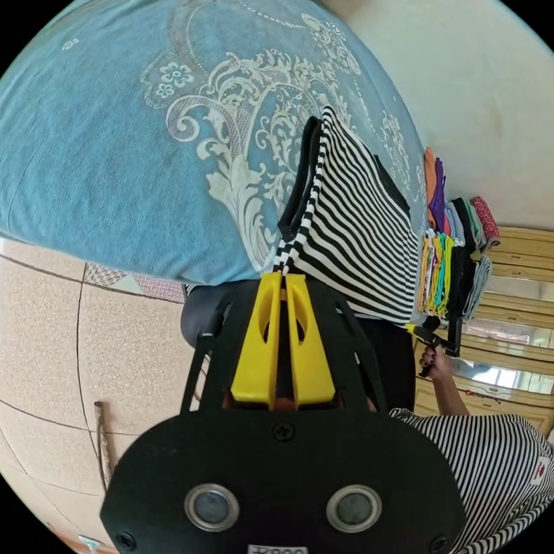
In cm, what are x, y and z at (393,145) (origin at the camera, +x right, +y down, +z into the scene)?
(71.1, -81.4, 92.1)

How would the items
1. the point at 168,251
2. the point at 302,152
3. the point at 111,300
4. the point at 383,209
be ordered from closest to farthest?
1. the point at 168,251
2. the point at 302,152
3. the point at 383,209
4. the point at 111,300

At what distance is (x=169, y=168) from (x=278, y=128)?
0.292m

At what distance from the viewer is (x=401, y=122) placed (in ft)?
3.409

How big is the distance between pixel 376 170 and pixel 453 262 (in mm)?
1273

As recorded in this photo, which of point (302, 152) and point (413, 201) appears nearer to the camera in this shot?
point (302, 152)

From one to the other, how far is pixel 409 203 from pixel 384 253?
0.704 meters

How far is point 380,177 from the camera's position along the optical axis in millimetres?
697

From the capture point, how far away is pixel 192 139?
0.950 feet

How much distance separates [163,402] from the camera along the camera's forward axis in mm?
1189

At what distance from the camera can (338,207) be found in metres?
0.522

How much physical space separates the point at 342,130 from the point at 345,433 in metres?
0.751

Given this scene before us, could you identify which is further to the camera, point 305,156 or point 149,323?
point 149,323

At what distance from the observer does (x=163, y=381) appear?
3.917 ft

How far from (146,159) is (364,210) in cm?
64.5

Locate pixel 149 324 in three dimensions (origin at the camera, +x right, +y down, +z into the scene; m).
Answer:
(-0.854, 0.308, 1.127)

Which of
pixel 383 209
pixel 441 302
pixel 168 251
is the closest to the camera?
pixel 168 251

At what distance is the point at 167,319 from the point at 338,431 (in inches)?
55.45

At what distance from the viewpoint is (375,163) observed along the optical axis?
654 millimetres

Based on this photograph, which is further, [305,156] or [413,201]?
[413,201]

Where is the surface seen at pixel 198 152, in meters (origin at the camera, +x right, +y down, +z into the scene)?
(-0.144, -0.227, 0.299)

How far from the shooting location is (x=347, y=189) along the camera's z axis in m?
0.552

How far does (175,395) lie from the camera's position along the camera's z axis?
1253 mm
